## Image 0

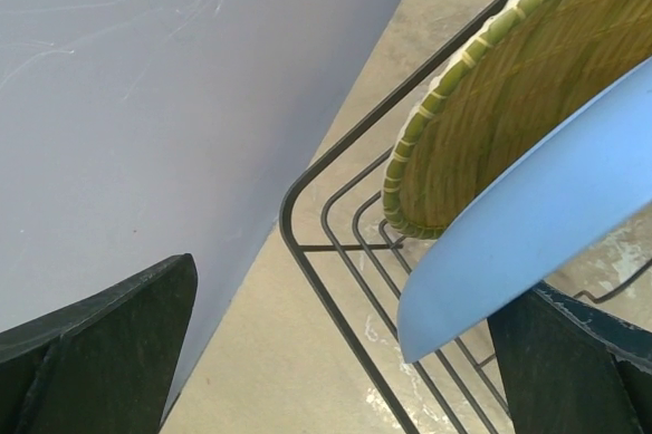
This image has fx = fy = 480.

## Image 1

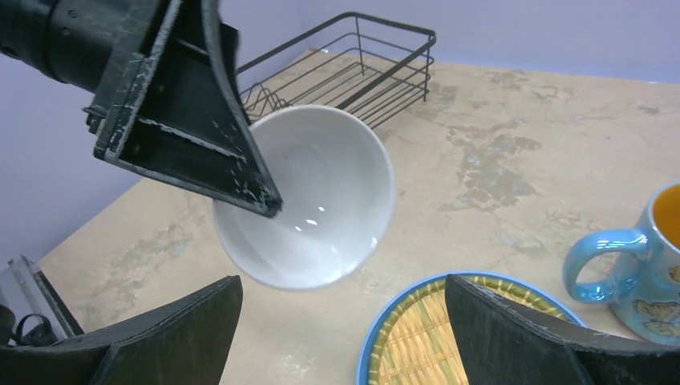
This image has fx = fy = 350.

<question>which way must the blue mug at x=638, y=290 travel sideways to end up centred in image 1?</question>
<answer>left</answer>
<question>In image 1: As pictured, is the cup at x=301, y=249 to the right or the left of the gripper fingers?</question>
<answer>left</answer>
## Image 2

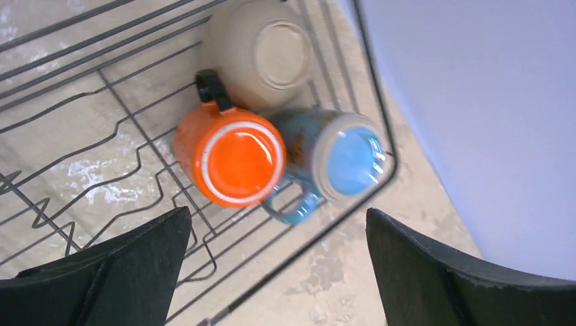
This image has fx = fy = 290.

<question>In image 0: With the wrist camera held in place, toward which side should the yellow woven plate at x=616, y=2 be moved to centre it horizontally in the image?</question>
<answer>left</answer>
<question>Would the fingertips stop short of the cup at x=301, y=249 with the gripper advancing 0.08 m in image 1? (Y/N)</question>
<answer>N</answer>
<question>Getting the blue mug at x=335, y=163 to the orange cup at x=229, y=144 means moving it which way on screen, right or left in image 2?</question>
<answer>left</answer>
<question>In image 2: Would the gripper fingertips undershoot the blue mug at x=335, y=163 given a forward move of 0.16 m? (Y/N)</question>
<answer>N</answer>
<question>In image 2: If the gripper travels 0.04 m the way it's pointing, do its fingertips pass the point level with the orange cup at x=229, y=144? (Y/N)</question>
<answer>N</answer>
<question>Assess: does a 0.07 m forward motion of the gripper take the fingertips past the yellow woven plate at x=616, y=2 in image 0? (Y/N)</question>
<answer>N</answer>
